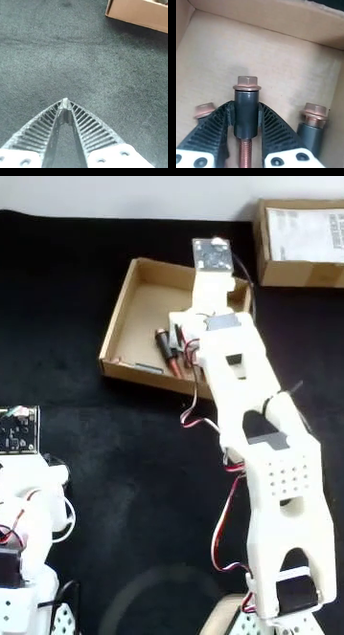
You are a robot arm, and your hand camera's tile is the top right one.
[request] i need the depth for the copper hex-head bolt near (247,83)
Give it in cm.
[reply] approximately 11.9 cm
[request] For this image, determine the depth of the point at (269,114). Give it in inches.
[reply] approximately 4.5 in
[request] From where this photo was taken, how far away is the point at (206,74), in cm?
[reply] approximately 15.3 cm
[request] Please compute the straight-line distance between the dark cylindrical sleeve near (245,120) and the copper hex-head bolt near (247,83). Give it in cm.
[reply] approximately 2.8 cm
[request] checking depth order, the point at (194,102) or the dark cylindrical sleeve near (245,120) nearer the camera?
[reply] the dark cylindrical sleeve near (245,120)
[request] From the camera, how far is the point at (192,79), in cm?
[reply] approximately 15.3 cm
